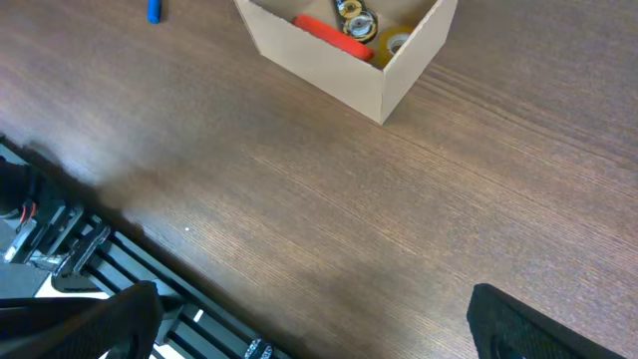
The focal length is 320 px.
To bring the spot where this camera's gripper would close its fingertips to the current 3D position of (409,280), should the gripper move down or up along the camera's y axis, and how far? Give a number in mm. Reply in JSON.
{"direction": "down", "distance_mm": 67}

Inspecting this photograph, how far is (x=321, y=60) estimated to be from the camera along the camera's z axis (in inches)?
12.99

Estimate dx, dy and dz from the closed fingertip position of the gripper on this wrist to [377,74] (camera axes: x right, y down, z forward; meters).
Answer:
(0.054, -0.127, 0.191)

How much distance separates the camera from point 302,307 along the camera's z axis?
0.330 m

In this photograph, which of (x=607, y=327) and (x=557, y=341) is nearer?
(x=557, y=341)

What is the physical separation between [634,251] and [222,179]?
42.0 cm

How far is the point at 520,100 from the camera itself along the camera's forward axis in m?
0.354

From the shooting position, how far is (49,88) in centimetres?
48.3

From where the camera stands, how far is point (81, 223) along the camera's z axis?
1.242 ft

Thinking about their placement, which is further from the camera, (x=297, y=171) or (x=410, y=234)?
(x=297, y=171)

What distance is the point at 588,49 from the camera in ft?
1.174

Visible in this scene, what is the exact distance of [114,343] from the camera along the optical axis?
2.90 inches

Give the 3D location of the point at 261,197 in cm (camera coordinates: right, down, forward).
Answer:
(-6.3, 2.3, 37.3)

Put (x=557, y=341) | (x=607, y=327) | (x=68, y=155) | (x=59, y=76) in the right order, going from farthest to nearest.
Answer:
(x=59, y=76) > (x=68, y=155) > (x=607, y=327) > (x=557, y=341)

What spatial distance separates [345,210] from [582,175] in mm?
241

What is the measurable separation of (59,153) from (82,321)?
1.610 ft

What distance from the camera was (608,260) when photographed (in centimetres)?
29.5

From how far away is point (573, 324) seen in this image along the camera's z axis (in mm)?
286

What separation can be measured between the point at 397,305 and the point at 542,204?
17.6 cm

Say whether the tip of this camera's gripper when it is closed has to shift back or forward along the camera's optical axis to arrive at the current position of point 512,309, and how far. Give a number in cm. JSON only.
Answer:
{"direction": "back", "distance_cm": 1.9}

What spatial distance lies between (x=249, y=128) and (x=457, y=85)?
0.826 feet

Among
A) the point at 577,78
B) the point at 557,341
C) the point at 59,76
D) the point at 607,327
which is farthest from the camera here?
the point at 59,76

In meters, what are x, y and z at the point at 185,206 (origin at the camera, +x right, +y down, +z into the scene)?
(-0.156, 0.034, 0.387)

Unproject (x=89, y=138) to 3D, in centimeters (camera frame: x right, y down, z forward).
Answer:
(-31.3, -5.5, 44.2)

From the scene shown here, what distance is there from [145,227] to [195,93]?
185 mm

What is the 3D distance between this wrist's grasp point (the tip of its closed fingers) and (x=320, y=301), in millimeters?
252
